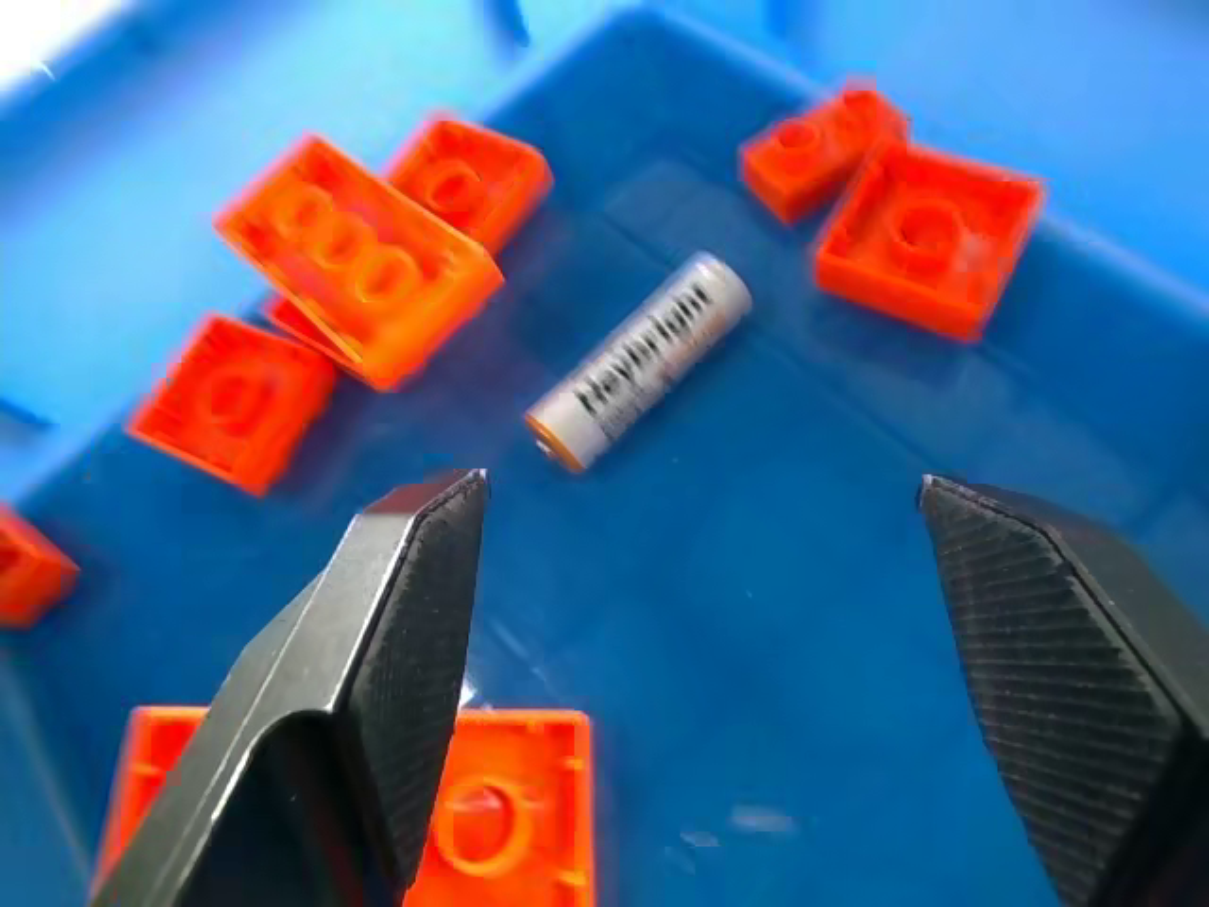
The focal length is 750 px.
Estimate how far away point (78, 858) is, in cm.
12.7
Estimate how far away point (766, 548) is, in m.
0.131
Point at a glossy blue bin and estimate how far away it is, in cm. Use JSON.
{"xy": [794, 622], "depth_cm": 12.4}
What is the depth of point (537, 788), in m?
0.113
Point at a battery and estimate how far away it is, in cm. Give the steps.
Pixel: (637, 388)
Endpoints: (546, 451), (732, 271)
Apparent size = sqrt((732 - 546)**2 + (451 - 271)**2) = 259 px
Real size ~ 5.0 cm
Depth = focal length * real size / apparent size = 750 * 5.0 / 259 = 14.5 cm
